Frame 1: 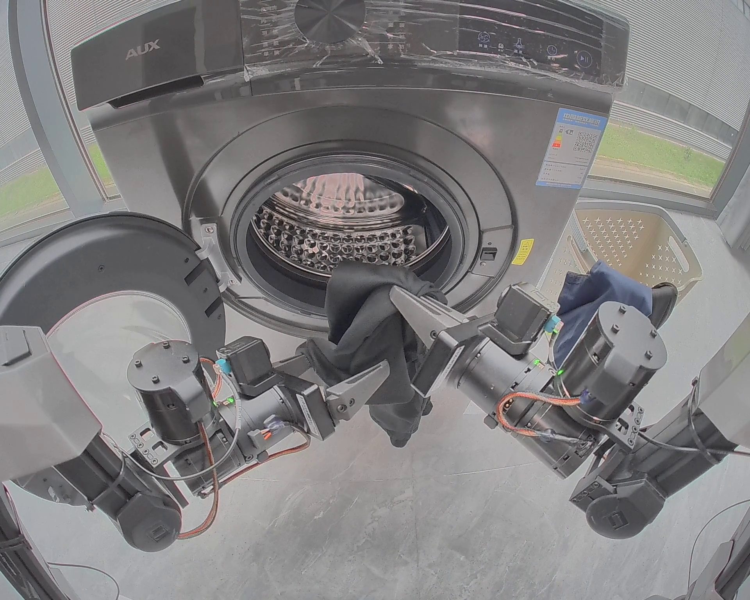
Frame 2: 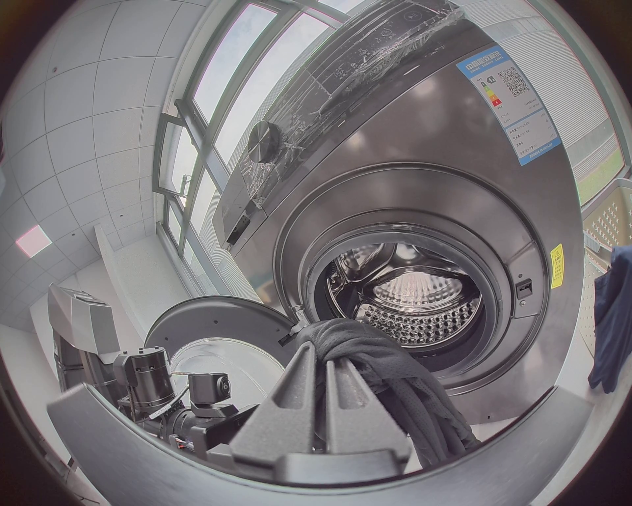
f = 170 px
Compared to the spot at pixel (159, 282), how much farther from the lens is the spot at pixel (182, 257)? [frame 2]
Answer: approx. 0.55 metres
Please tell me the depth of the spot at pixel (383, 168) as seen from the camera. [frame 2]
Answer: approx. 0.16 metres
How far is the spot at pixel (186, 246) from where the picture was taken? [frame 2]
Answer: approx. 2.82 metres
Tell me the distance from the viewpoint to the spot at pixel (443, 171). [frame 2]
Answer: approx. 0.13 metres
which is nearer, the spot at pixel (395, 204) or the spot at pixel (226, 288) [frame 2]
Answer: the spot at pixel (395, 204)
